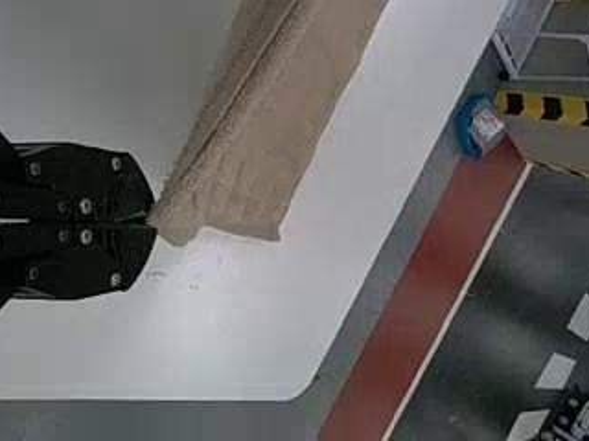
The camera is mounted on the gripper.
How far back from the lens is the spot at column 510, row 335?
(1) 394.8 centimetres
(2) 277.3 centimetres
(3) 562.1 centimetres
1
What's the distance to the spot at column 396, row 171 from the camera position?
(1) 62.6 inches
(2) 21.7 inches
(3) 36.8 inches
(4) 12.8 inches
2
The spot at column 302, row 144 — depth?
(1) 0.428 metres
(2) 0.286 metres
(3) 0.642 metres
1
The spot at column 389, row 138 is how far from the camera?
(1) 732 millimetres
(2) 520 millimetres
2
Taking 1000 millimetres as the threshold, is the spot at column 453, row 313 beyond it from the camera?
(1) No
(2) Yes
2
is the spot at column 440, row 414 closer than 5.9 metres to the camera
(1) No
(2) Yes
2
